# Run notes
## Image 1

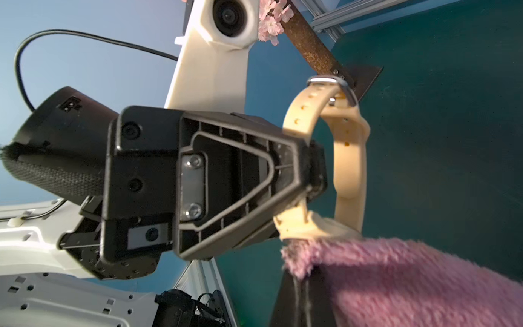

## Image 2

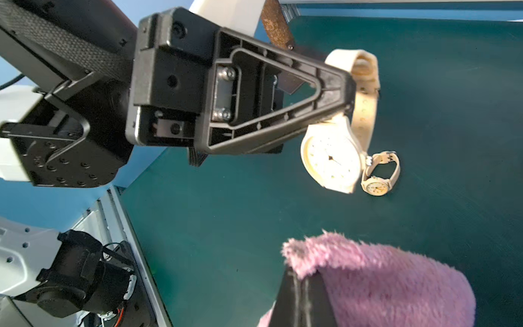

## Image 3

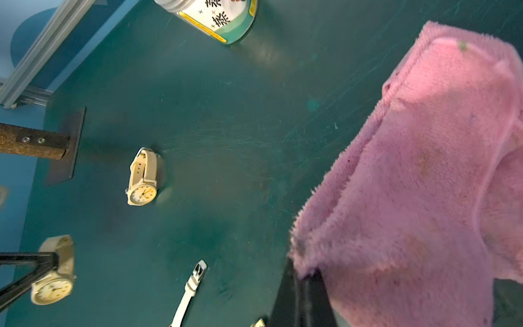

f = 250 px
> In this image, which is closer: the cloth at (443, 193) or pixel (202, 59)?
the cloth at (443, 193)
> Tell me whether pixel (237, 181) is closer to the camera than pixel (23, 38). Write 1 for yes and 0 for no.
1
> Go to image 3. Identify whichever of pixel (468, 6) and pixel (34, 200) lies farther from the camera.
pixel (34, 200)
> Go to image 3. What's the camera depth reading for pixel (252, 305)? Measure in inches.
9.6 in
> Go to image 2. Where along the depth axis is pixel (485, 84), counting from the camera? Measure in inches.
14.3 in
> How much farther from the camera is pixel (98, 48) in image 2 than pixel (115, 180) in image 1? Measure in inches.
1.3 in
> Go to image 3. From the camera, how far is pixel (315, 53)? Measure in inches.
9.4 in
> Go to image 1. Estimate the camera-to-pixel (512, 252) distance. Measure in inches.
9.3 in
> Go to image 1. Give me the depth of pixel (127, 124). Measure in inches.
5.3 in
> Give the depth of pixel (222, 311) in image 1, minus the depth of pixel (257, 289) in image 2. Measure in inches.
6.5 in
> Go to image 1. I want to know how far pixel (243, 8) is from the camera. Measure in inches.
5.8 in
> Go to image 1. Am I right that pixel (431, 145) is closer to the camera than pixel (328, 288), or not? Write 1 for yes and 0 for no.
0
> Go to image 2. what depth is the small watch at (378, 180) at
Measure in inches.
13.5 in
